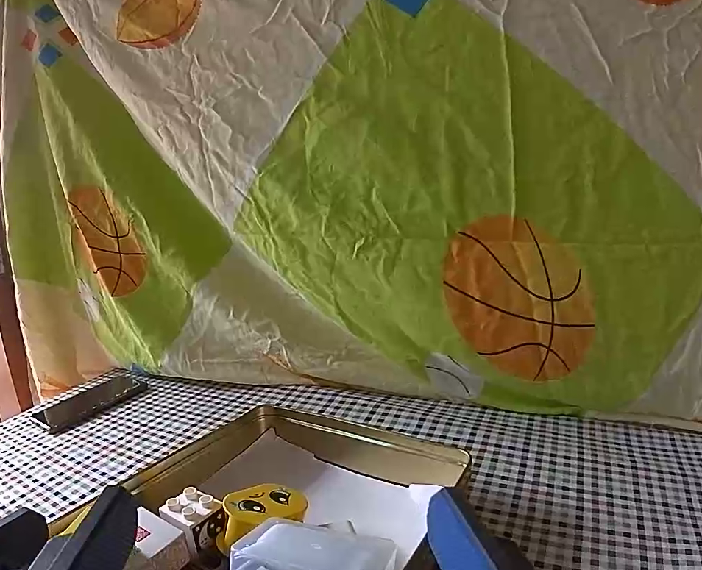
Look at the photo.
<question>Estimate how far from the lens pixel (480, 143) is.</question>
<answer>approx. 15.8 inches</answer>
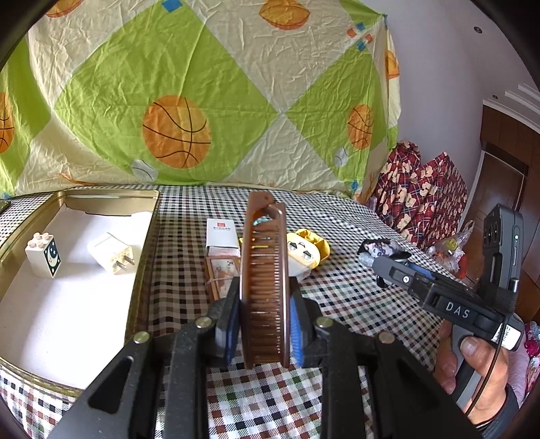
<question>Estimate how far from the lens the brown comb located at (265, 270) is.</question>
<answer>approx. 4.1 inches</answer>
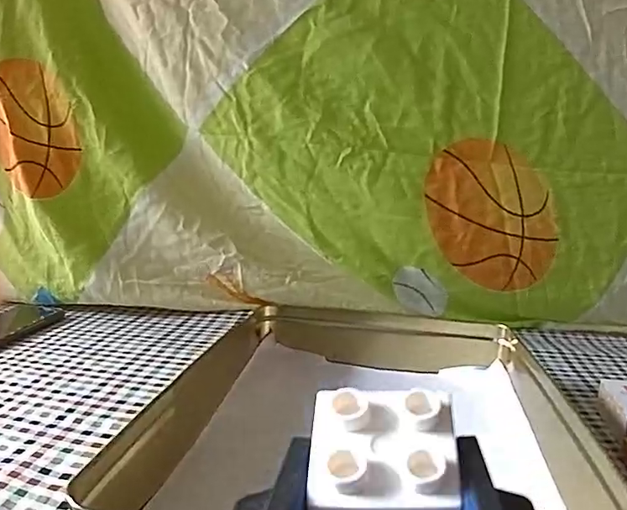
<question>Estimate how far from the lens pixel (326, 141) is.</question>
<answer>approx. 20.1 inches</answer>
